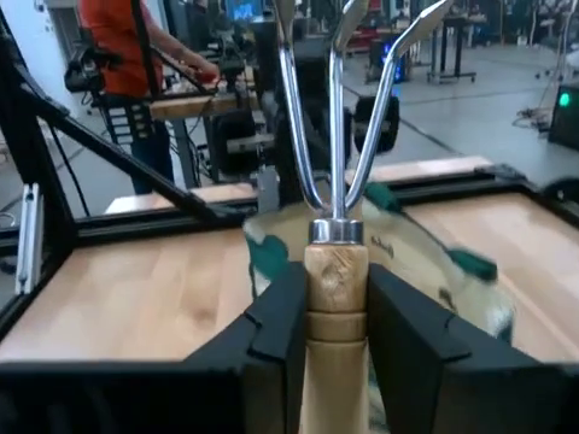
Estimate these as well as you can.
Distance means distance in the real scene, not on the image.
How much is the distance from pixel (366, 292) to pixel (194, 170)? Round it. 1.86 m
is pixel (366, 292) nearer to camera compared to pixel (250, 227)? yes
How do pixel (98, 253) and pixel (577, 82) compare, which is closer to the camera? pixel (98, 253)
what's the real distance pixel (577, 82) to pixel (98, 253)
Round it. 3.84 m
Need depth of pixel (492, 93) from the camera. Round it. 4.97 m
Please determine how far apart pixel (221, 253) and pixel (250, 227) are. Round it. 0.26 m
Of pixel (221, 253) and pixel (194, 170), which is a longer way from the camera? pixel (194, 170)
